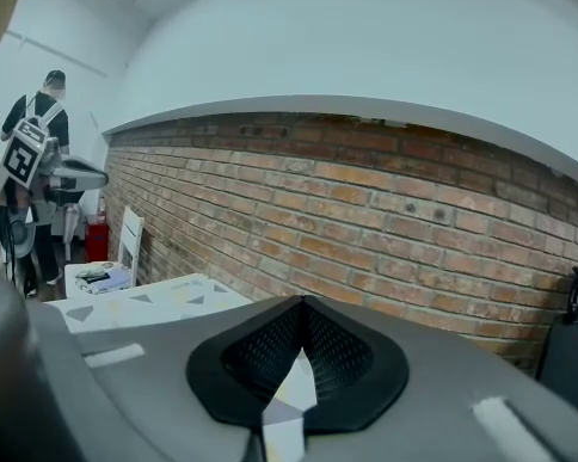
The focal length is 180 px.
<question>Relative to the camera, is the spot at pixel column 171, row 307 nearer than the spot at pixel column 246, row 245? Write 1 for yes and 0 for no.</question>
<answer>1</answer>
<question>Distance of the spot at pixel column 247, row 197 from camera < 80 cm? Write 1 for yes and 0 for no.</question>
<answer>1</answer>
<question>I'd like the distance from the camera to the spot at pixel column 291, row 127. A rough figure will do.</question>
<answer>roughly 56 cm</answer>
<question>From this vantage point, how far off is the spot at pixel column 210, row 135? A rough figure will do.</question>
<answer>roughly 73 cm</answer>
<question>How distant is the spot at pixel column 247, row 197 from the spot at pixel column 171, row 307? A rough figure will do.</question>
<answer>roughly 44 cm</answer>
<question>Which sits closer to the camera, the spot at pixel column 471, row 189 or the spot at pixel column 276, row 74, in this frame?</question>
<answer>the spot at pixel column 471, row 189</answer>
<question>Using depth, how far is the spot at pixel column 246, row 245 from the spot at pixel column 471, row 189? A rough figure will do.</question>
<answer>roughly 74 cm</answer>
